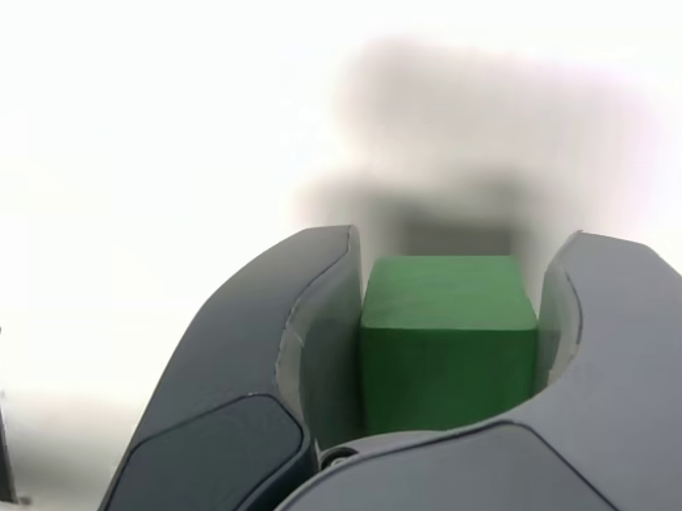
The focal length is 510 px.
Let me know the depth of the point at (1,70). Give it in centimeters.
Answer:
20.5
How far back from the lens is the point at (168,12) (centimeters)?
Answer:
19.0
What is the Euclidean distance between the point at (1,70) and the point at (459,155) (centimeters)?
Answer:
18.1
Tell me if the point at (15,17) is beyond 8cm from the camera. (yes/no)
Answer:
Yes
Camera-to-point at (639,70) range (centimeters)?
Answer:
18.3
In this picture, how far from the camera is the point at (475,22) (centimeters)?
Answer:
18.2
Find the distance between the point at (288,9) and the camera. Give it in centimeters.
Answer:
18.6
